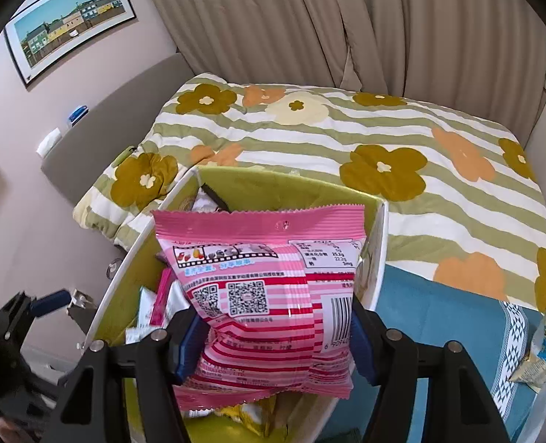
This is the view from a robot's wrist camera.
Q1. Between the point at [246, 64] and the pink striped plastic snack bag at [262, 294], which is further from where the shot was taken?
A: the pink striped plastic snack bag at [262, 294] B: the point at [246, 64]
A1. B

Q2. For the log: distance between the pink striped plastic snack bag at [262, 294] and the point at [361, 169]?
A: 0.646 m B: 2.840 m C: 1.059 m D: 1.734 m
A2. A

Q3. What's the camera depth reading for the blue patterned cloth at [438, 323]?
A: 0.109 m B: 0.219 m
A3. B

